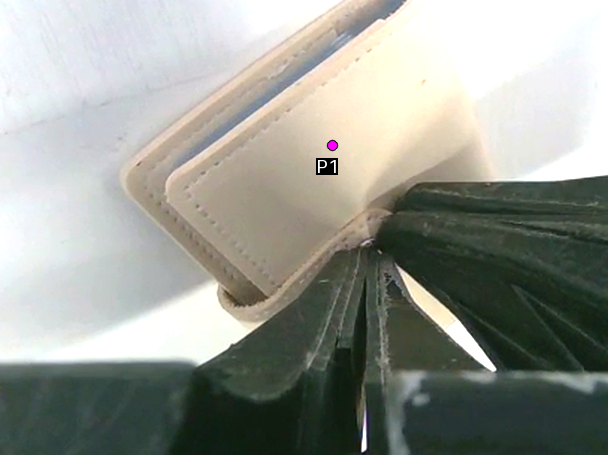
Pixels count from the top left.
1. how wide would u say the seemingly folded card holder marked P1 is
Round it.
5 centimetres
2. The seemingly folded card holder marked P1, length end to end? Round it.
8 centimetres
